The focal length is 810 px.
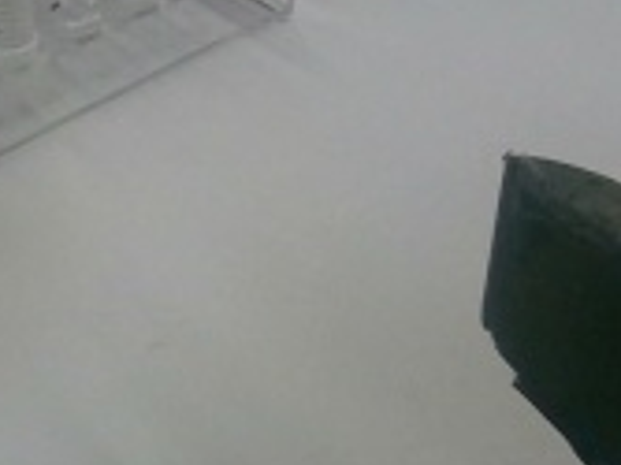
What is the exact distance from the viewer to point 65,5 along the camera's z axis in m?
0.26

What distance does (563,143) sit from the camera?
0.28 meters

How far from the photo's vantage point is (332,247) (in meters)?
0.23

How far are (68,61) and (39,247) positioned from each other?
0.278 ft

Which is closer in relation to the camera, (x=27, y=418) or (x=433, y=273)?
(x=27, y=418)

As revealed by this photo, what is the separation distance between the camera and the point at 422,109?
0.927 ft

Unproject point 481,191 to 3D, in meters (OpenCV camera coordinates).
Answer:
(0.050, -0.013, 0.256)

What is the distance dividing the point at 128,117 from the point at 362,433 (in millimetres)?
134

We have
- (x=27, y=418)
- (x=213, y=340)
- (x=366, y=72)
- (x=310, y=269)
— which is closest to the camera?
(x=27, y=418)

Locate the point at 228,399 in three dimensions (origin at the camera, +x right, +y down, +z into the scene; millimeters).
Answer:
(-20, 41, 197)

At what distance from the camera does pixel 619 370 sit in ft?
0.29

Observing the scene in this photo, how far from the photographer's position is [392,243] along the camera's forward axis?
0.782ft

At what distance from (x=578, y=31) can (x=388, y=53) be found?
0.07 metres

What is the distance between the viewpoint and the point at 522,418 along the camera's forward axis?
202 mm

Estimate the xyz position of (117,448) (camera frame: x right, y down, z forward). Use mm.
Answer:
(-45, 50, 184)

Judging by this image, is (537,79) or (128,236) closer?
(128,236)

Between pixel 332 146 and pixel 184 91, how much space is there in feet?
0.19

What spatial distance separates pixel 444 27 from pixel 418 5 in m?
0.02

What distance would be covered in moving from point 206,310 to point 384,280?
0.164 feet

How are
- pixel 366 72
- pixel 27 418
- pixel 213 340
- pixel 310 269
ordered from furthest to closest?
pixel 366 72 → pixel 310 269 → pixel 213 340 → pixel 27 418

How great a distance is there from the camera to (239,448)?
0.616 feet

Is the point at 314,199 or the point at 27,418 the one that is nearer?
the point at 27,418

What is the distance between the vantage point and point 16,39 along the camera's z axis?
9.13 inches
